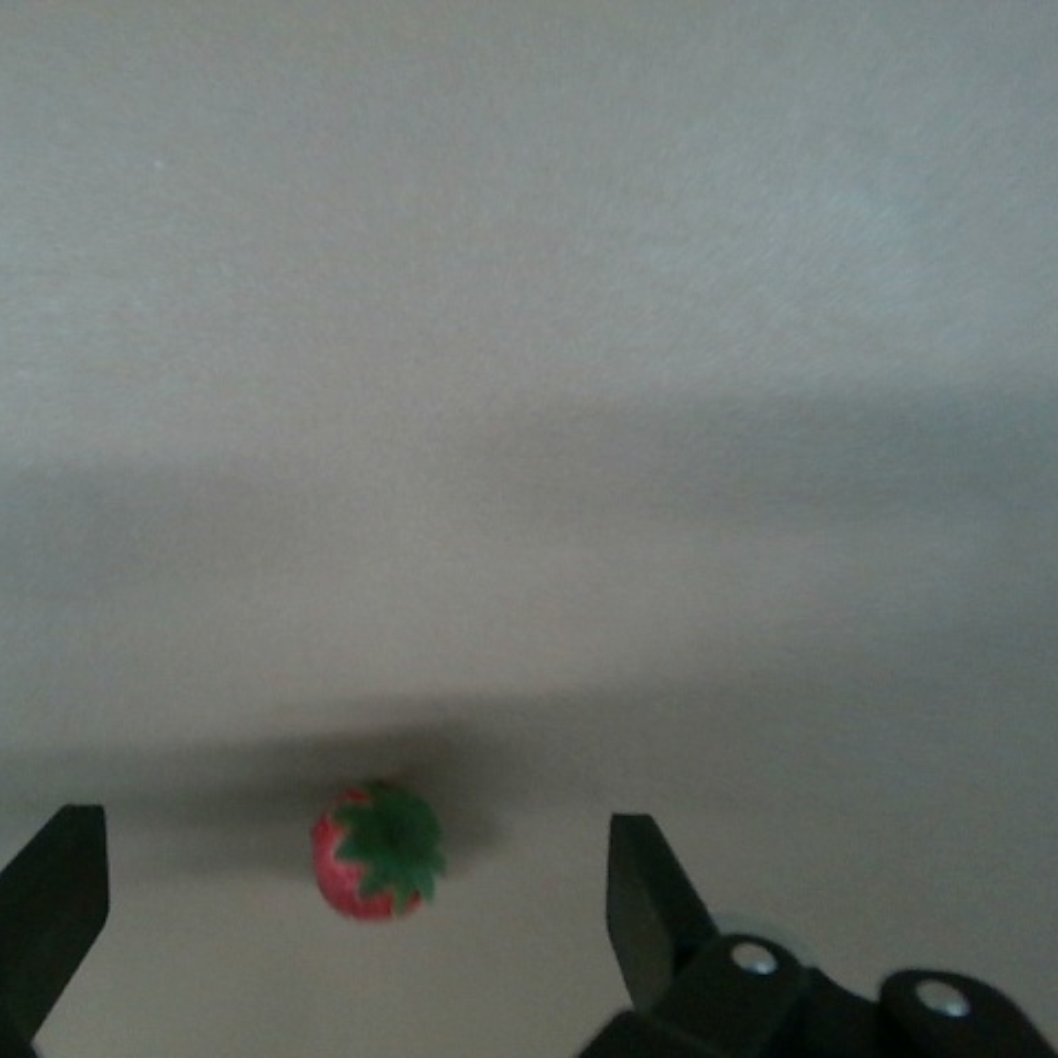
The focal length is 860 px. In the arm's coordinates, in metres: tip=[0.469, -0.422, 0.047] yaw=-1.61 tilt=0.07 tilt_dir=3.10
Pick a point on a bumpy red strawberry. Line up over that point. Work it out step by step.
Bumpy red strawberry: at (378, 858)
Where the gripper would land: (372, 746)
Error right in the image ≈ 0.003 m
Error up in the image ≈ -0.017 m
Image right, in the arm's axes = (cos(yaw), sin(yaw)) = (cos(-1.61), sin(-1.61)) = (-0.039, -0.999)
Image up, in the arm's axes = (-sin(yaw), cos(yaw)) = (0.999, -0.039)
Move = error right * image right + error up * image up = 0.003 * (-0.039, -0.999) + (-0.017) * (0.999, -0.039) = (-0.017, -0.002) m
Goal = tip + move = (0.469, -0.422) + (-0.017, -0.002) = (0.452, -0.424) m
Distance to move = sqrt((-0.017)^2 + (-0.002)^2) = 0.017 m
Lined up before moving (within 0.02 m)? 0.017 < 0.02, so yes
